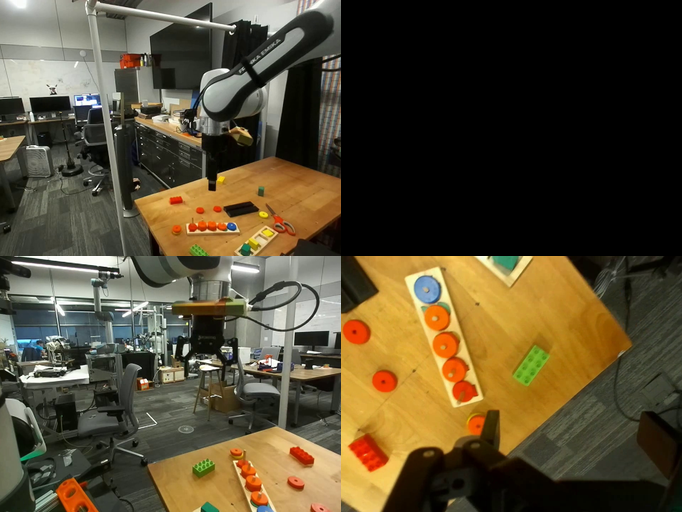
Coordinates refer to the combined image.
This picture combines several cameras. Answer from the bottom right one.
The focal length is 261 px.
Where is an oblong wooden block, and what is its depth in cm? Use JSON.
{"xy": [454, 326], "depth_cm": 40.4}
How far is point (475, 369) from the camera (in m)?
0.441
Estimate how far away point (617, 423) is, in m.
1.462
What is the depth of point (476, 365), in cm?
43.9
